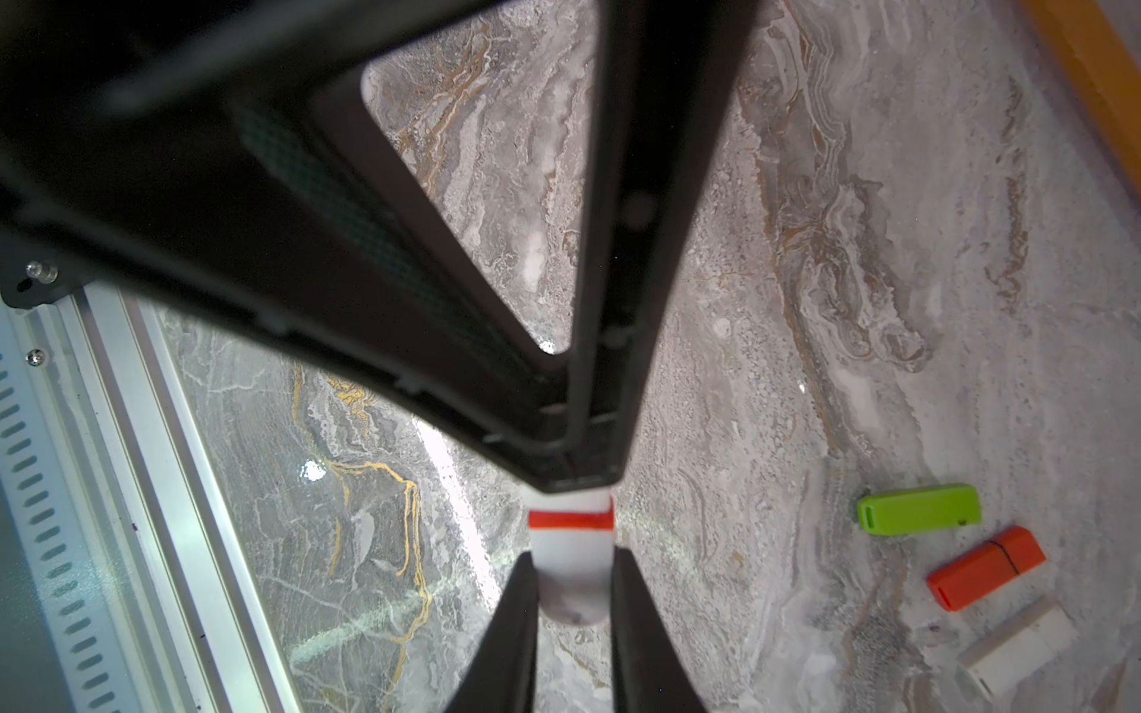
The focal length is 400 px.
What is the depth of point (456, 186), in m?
0.241
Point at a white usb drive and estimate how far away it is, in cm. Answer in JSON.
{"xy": [571, 542], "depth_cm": 8.2}
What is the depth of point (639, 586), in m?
0.079
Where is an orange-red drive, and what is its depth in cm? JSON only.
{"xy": [986, 577], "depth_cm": 20.5}
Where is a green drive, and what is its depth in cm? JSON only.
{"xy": [918, 510], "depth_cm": 20.8}
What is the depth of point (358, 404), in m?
0.239
